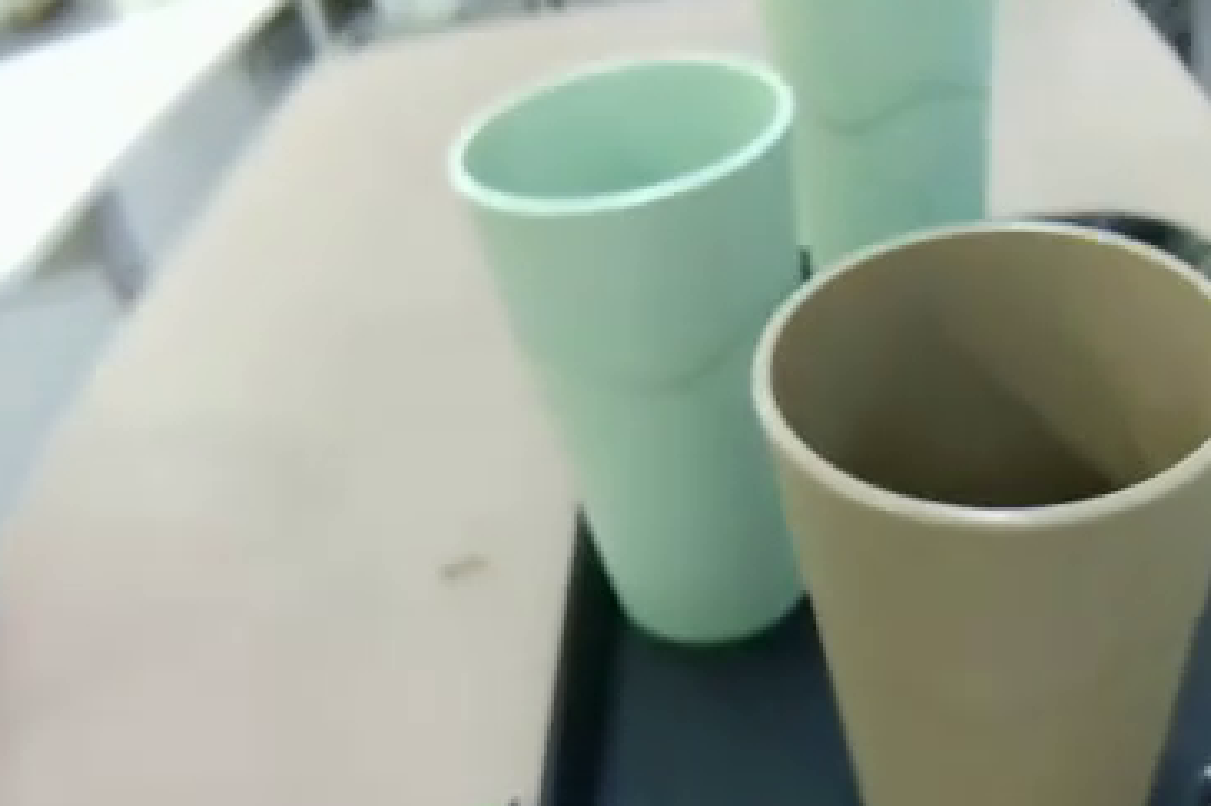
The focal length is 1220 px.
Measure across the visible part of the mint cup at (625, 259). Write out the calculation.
True size ~ 16.9 cm
Endpoints: (617, 63), (641, 623)
Apparent size = sqrt((641 - 617)**2 + (623 - 63)**2) = 561 px
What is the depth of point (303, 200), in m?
0.675
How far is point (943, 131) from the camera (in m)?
0.406
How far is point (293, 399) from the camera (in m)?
0.512
